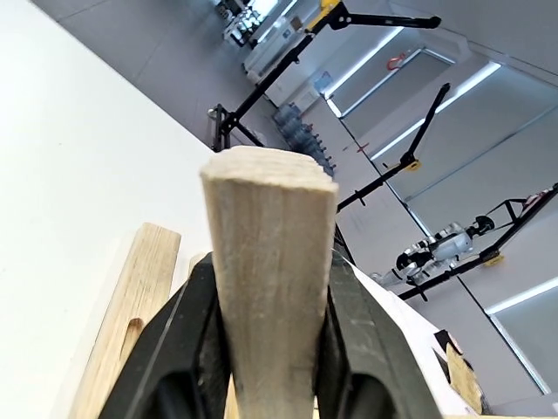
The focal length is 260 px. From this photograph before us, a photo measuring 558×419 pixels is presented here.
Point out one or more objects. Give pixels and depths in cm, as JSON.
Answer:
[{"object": "leg", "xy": [266, 253], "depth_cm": 5.6}]

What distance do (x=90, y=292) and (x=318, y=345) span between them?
18.8 centimetres

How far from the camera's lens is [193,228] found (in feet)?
1.014

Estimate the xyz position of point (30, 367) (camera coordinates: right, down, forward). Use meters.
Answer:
(-0.135, 0.075, 0.141)

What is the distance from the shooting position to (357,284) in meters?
0.071

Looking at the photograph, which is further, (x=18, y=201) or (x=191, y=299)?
(x=18, y=201)

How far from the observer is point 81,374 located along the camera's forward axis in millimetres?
156

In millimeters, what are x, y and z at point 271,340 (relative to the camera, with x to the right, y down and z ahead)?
(-2, 27, 65)

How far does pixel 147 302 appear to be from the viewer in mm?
192

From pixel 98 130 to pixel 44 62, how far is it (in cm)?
8.9

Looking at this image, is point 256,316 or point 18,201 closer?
point 256,316

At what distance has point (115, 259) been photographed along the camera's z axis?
0.703 ft

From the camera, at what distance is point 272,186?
52mm

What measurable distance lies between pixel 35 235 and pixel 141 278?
0.074m

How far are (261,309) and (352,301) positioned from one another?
23 mm

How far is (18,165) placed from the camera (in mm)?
197

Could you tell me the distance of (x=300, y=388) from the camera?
7.1cm
